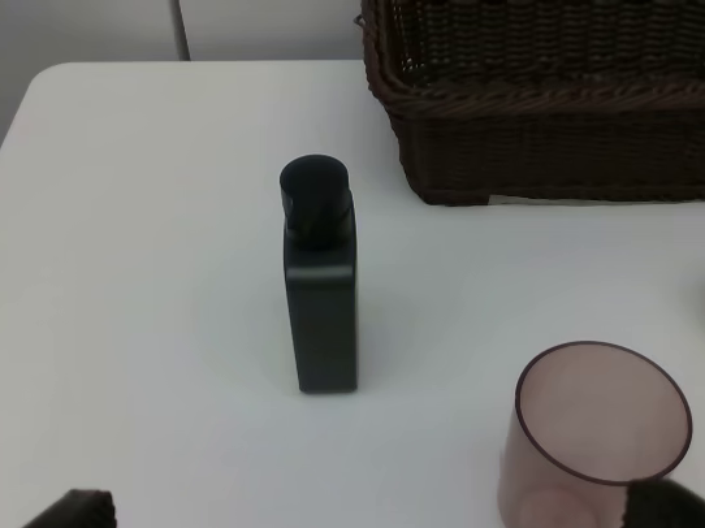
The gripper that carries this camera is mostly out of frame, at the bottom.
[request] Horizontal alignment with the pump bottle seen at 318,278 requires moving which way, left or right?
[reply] For the pump bottle seen at 318,278, it's left.
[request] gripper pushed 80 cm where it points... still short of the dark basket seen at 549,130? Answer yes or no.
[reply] No
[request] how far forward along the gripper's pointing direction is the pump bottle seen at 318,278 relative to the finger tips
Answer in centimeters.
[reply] 22.9 cm along the approach axis.
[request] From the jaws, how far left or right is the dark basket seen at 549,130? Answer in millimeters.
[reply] 117 mm right to line up with the dark basket seen at 549,130.
